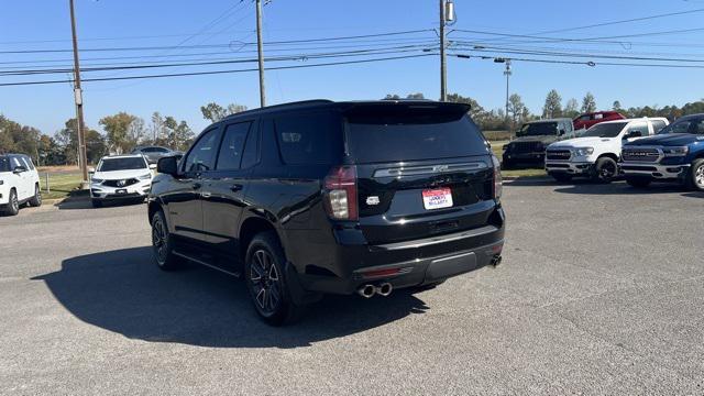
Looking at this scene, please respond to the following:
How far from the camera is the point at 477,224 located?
479 cm

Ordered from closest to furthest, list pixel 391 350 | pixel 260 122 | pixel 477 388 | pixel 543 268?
pixel 477 388, pixel 391 350, pixel 260 122, pixel 543 268

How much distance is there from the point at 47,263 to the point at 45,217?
726 centimetres

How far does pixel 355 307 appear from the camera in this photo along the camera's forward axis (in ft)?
17.7

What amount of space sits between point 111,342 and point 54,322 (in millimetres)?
986

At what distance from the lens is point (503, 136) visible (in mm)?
71438

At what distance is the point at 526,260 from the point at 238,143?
389 centimetres

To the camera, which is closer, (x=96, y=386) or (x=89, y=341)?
(x=96, y=386)

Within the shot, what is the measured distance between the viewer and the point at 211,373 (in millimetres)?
3996

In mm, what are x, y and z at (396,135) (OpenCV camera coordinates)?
(358, -499, 4512)

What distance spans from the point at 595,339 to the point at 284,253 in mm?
2539

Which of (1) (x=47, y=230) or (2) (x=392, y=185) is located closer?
(2) (x=392, y=185)

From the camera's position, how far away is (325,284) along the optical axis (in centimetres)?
435

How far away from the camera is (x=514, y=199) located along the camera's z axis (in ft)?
44.7

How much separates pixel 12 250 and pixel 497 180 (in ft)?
27.4

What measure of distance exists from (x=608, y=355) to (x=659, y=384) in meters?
0.49

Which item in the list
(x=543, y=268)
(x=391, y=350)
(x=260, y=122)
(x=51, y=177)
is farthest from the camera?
(x=51, y=177)

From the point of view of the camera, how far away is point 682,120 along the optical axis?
14719 mm

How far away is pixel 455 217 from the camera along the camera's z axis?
15.1ft

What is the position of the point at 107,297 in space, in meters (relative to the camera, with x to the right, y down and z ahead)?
(-2.65, 1.08, 6.09)

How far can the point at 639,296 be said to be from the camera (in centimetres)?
537

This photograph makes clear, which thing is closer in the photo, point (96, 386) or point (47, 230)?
point (96, 386)

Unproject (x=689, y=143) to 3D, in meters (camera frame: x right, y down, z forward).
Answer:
(8.09, -1.31, 13.48)
